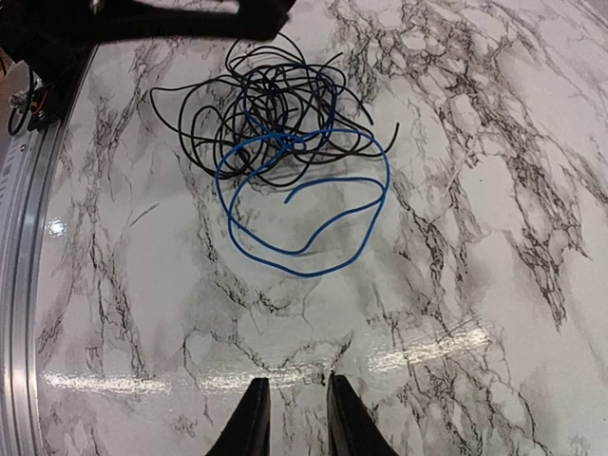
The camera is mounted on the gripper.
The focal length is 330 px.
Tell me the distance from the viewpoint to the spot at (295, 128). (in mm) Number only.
229
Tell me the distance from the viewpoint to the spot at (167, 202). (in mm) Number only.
226
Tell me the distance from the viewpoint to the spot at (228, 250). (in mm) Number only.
204
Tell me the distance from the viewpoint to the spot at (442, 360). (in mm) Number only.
159
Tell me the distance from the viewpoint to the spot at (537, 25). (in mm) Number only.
246
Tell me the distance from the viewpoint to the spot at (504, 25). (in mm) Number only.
249
